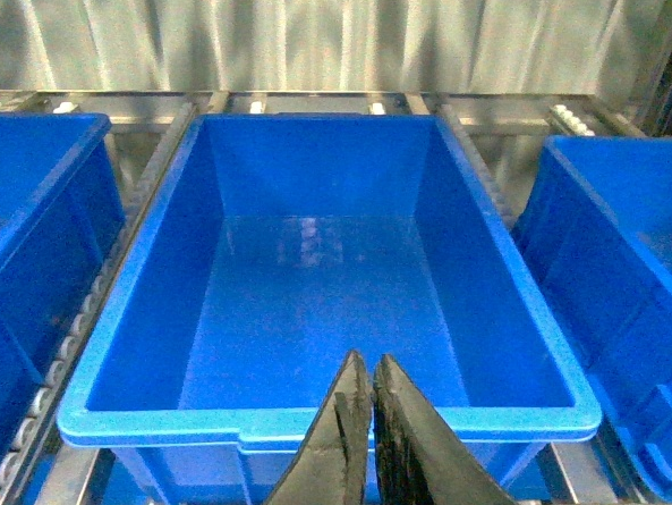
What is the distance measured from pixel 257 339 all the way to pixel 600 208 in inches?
15.43

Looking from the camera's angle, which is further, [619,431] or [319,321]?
[319,321]

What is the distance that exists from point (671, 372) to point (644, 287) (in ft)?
0.236

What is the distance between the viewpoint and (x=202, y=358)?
50.5 centimetres

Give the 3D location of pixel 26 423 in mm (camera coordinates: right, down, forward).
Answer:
(-286, 158, 403)

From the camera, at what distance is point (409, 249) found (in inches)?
26.27

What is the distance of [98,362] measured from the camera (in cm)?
29.8

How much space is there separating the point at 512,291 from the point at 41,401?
1.464 feet

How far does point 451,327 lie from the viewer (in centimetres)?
52.3

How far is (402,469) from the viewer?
6.6 centimetres

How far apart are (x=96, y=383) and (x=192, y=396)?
172mm

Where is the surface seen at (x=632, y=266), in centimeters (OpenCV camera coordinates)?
(26.4, 1.2, 40.5)

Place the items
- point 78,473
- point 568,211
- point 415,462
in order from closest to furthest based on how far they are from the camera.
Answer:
point 415,462 → point 78,473 → point 568,211

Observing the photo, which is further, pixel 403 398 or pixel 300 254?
pixel 300 254

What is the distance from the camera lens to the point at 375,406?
0.084 m

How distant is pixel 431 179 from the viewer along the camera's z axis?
65.1cm

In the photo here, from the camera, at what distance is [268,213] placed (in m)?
0.734

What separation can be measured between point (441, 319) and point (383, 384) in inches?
19.29

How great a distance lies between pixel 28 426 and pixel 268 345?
24.3cm

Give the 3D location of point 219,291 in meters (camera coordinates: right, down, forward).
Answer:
(-0.160, 0.053, 0.616)

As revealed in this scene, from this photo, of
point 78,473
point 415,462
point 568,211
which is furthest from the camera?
point 568,211

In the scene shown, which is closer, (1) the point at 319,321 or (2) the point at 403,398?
(2) the point at 403,398

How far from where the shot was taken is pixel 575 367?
30.9 centimetres
